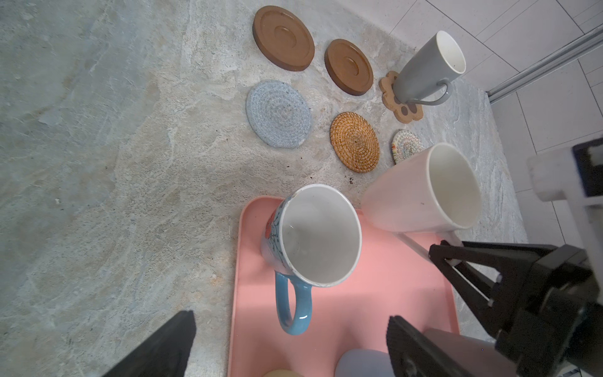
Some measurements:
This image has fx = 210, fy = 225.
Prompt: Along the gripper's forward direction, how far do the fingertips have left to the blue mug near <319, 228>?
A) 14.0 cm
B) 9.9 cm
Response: A) 14.0 cm

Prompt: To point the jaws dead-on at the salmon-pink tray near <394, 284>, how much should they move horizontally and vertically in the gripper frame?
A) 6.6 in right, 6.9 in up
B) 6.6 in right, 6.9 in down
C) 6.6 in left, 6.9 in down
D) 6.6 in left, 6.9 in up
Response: B) 6.6 in right, 6.9 in down

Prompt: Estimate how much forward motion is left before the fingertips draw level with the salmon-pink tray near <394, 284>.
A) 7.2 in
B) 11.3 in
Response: A) 7.2 in

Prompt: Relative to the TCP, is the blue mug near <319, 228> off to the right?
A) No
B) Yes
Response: B) Yes

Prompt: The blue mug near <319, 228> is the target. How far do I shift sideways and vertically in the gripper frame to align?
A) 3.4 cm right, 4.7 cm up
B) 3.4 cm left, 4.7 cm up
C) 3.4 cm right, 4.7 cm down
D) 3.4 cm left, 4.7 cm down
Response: C) 3.4 cm right, 4.7 cm down

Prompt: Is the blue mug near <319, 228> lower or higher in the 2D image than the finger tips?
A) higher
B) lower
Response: A) higher

